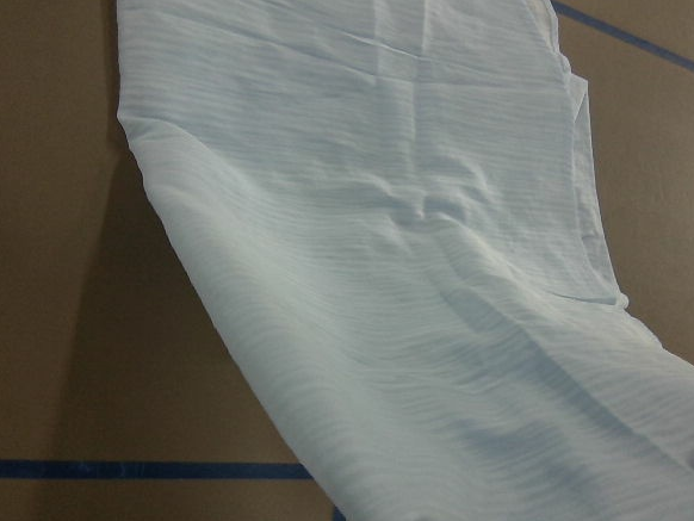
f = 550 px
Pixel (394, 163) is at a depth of 37.4cm.
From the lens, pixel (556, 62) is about 44.2cm away.
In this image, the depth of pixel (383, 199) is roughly 36.6cm.
